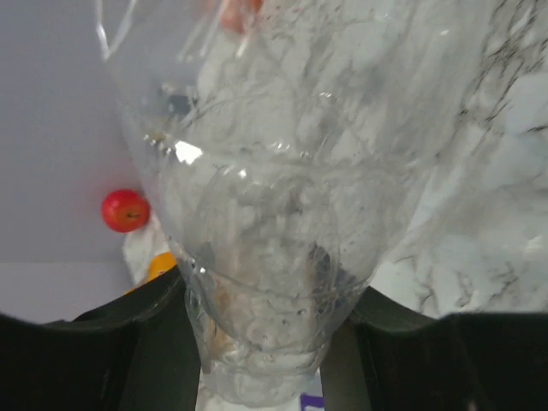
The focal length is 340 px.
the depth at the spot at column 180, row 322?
~3.7 inches

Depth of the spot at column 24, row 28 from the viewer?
~16.2 inches

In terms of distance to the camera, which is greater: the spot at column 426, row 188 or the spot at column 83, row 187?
The spot at column 83, row 187

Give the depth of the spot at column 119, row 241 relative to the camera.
~26.9 inches

